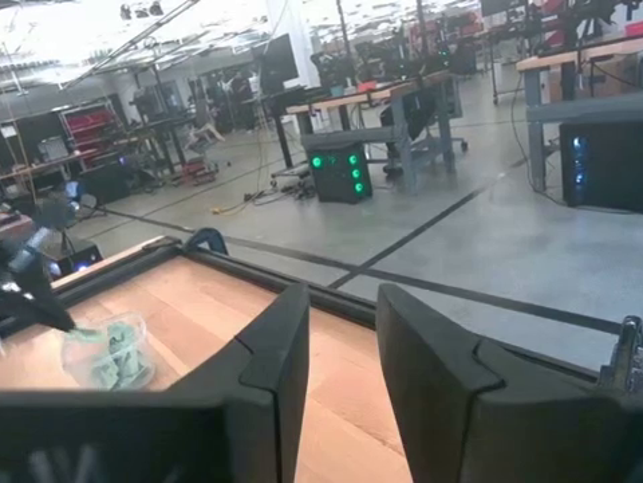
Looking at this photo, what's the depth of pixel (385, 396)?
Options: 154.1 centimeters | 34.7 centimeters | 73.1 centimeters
34.7 centimeters
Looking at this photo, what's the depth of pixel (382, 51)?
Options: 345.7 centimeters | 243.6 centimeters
345.7 centimeters
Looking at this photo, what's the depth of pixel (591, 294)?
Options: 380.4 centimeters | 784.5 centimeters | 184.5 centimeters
184.5 centimeters
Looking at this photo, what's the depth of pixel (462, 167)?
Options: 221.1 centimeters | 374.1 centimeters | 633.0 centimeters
374.1 centimeters
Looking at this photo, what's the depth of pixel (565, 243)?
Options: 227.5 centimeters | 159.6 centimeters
227.5 centimeters
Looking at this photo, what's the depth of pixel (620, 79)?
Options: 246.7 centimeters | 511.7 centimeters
246.7 centimeters
